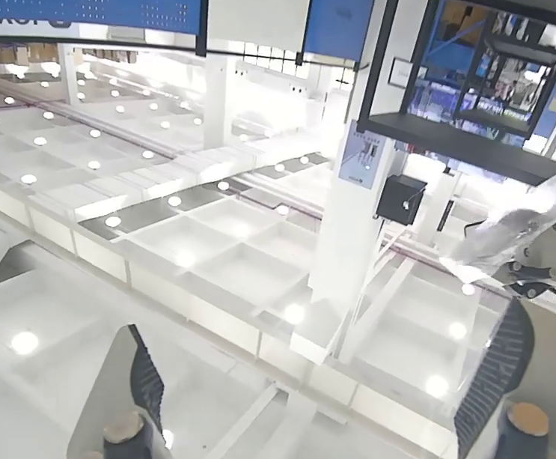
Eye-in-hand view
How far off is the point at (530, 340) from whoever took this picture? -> 2.9 inches
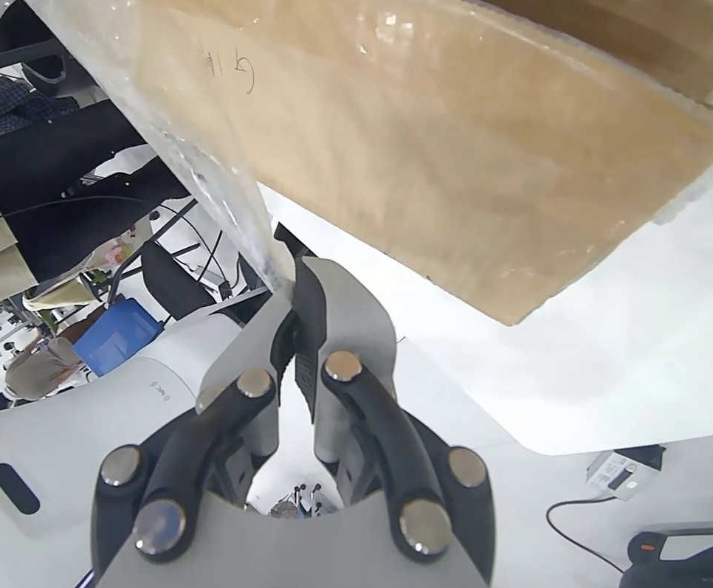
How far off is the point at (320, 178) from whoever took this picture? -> 6.9 inches
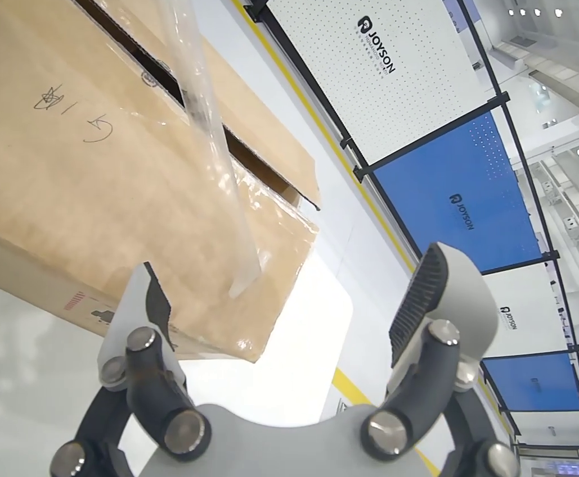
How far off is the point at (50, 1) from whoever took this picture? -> 5.1 inches
